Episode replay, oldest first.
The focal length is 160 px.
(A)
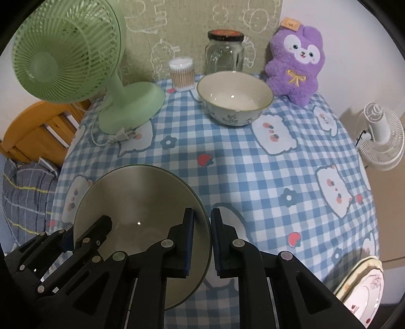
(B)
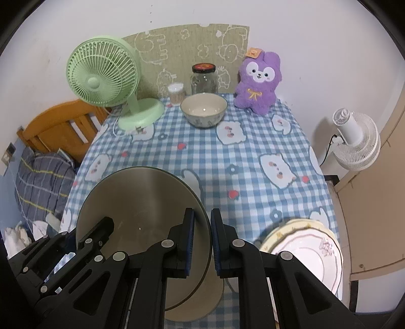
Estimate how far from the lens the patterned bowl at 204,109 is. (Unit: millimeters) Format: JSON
{"value_mm": 426}
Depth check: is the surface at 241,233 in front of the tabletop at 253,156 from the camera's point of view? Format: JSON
{"value": true}
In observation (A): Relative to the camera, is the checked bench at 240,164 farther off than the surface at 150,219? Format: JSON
{"value": true}
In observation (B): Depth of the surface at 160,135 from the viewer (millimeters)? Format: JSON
{"value_mm": 424}
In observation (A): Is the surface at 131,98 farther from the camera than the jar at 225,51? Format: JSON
{"value": true}
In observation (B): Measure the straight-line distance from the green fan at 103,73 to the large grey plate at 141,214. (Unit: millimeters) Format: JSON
{"value_mm": 315}
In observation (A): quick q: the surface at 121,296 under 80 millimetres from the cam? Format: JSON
{"value": true}
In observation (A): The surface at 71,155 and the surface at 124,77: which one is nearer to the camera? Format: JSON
{"value": "surface at 71,155"}
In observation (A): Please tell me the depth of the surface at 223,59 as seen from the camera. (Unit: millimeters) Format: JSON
{"value_mm": 238}
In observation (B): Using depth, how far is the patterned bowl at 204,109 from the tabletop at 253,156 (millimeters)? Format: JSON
{"value_mm": 196}
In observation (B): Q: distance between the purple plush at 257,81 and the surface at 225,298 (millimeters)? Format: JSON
{"value_mm": 540}
